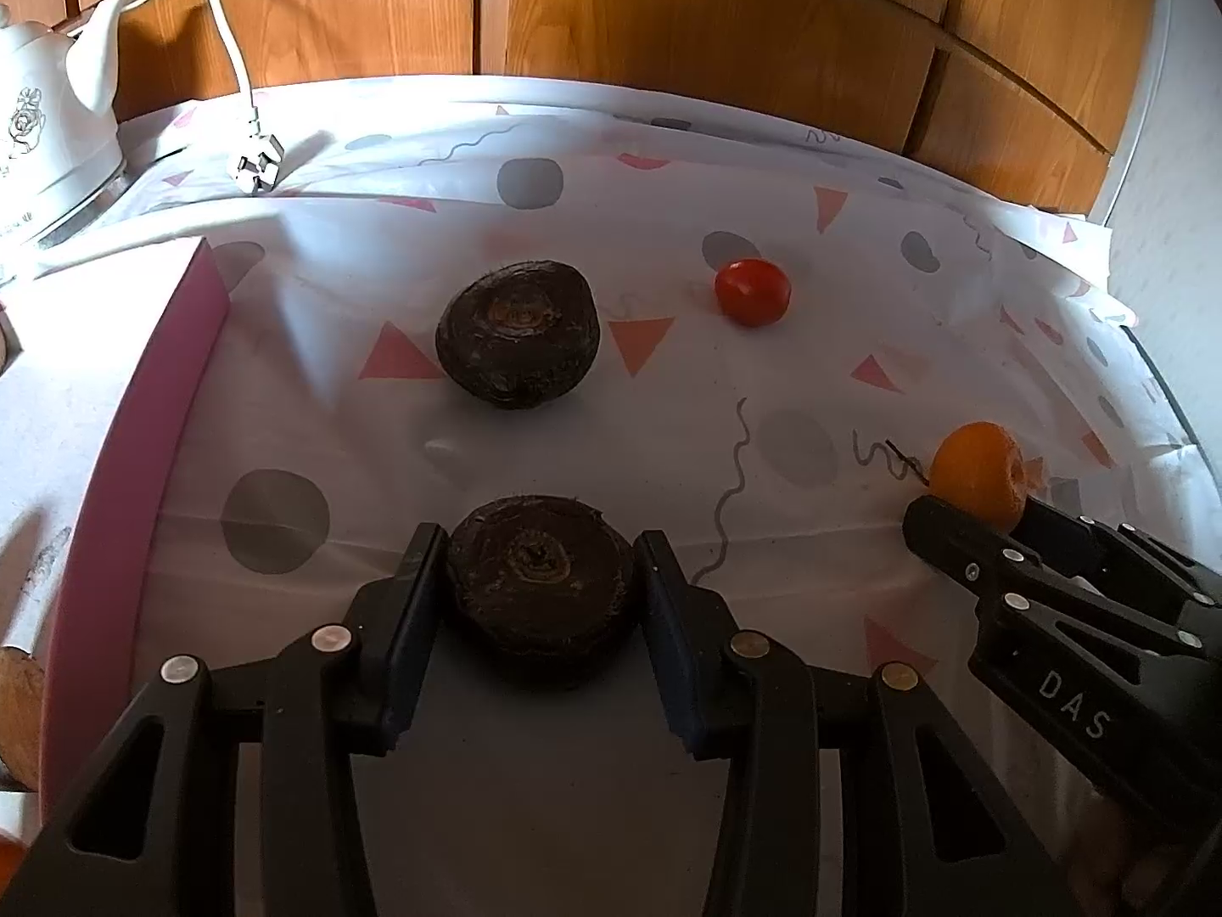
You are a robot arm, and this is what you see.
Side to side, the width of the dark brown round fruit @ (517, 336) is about 1.8 inches.
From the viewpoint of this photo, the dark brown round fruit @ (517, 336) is 5.5 inches away.
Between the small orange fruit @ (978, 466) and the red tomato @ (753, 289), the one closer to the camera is the small orange fruit.
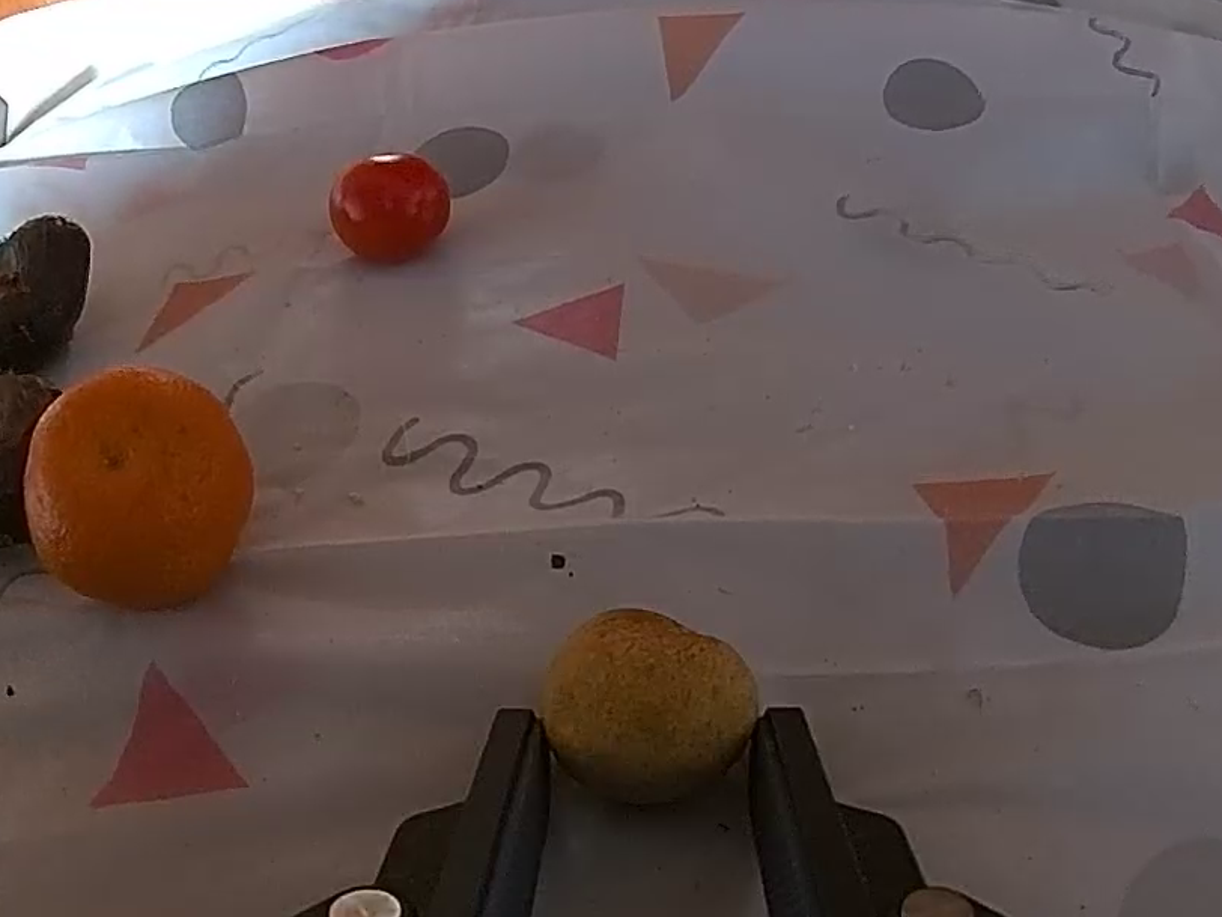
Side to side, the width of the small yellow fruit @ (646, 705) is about 1.1 inches.
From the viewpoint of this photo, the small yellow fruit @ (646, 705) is 4.4 inches away.
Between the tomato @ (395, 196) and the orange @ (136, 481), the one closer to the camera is the orange.
